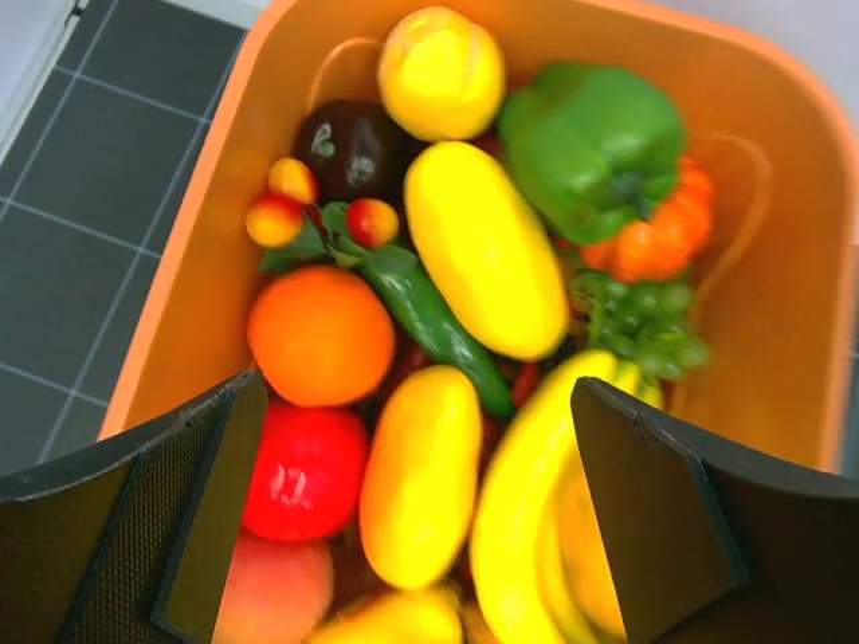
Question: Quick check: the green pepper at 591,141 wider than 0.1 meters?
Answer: Nope

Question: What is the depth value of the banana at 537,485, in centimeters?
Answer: Depth: 24.7 centimeters.

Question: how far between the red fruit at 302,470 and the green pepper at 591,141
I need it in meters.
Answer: Looks like 0.205 meters.

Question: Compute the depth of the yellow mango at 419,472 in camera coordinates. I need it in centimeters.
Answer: Approximately 25.4 centimeters.

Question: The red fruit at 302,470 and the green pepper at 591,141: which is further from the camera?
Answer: The red fruit, I'd say.

